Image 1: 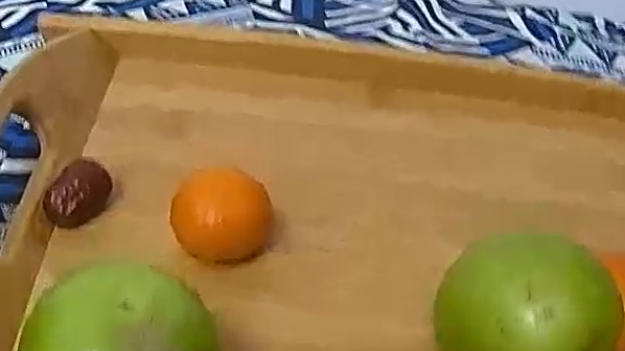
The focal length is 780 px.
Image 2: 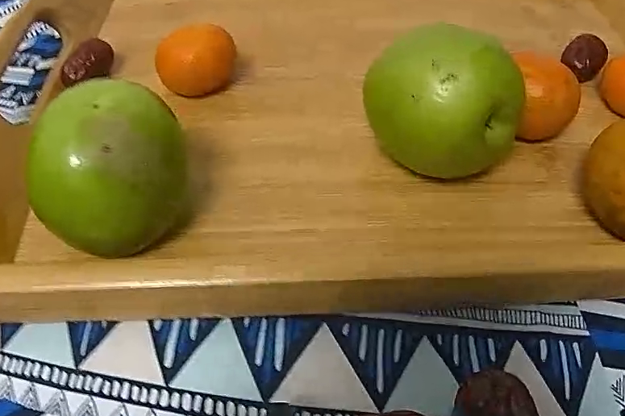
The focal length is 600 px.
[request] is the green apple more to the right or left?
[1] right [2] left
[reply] 1
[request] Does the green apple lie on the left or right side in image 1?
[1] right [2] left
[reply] 2
